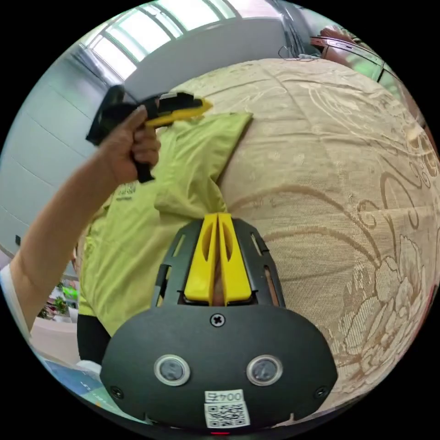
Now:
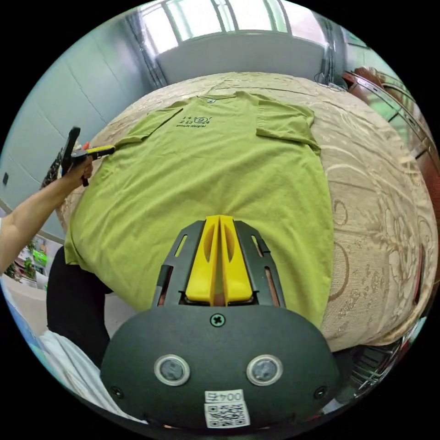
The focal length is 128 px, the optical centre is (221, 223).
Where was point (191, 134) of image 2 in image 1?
[121, 216]
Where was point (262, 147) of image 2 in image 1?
[154, 238]
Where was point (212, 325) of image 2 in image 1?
on the gripper
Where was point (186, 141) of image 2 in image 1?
[118, 227]
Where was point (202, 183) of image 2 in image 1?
[123, 283]
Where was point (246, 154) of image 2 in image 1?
[142, 251]
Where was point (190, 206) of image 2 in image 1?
[120, 303]
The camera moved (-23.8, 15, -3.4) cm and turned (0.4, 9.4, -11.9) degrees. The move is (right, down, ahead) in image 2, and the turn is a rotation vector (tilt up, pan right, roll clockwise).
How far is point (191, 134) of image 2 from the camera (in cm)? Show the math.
Same point in image 1: (121, 216)
Lens distortion: too large to triangulate
Depth ≈ 28.2 cm
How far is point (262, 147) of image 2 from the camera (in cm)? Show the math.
Same point in image 1: (154, 238)
Lens distortion: too large to triangulate
Depth ≈ 22.3 cm
